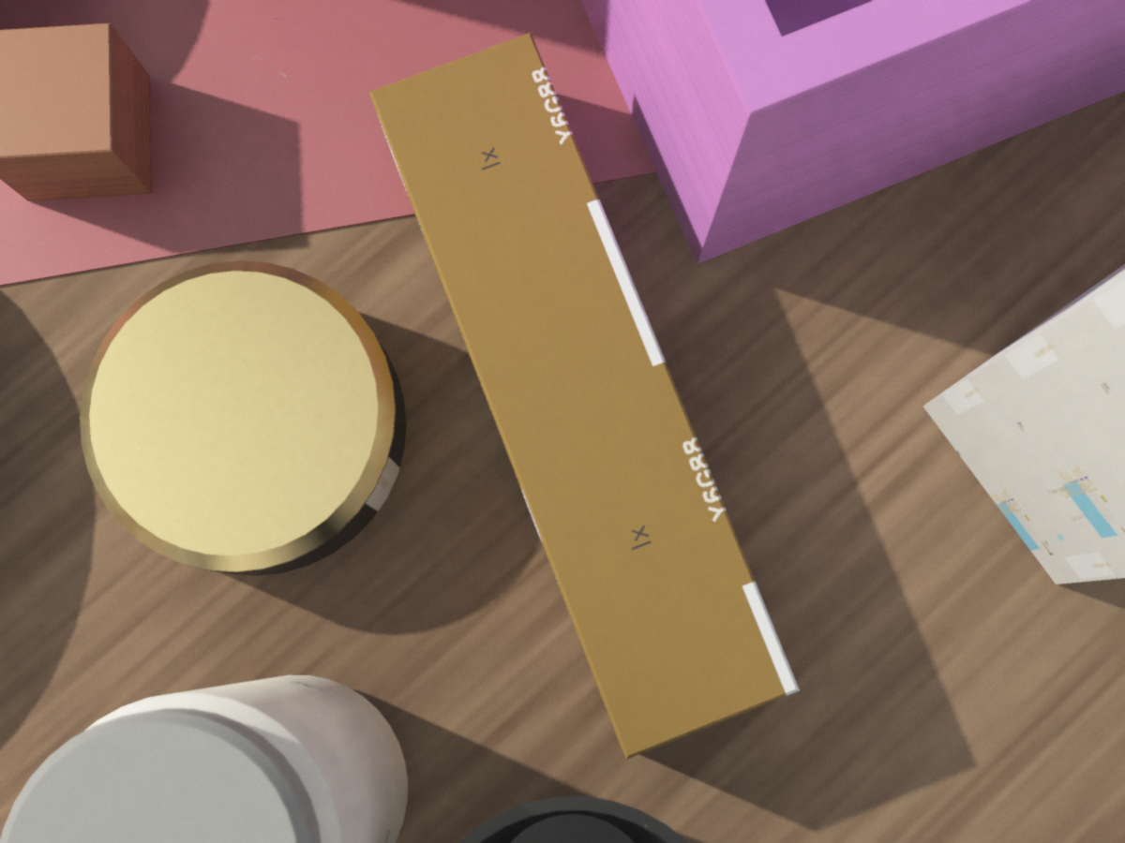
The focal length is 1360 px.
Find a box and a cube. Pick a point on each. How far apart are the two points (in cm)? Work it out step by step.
Box: pixel (582, 397), depth ≈ 35.8 cm
Cube: pixel (73, 113), depth ≈ 37.3 cm
Gap in the image plane ≈ 15.9 cm
Depth gap = 37.3 - 35.8 = 1.5 cm
Straight-line distance = √(gap in the image plane² + depth gap²) = √(15.9² + 1.5²) = 16.0 cm
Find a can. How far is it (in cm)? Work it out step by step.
Location: (243, 420)
Edges: (129, 307), (356, 535)
Size in the image = √((356 - 129)² + (535 - 307)²) = 322 px
Physical size ≈ 8.7 cm
Distance from the camera = focal length × physical size / size in the image = 1360 × 8.7 / 322 = 36.7 cm
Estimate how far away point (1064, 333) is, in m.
0.29
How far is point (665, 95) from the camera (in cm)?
35.7
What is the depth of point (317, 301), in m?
0.37
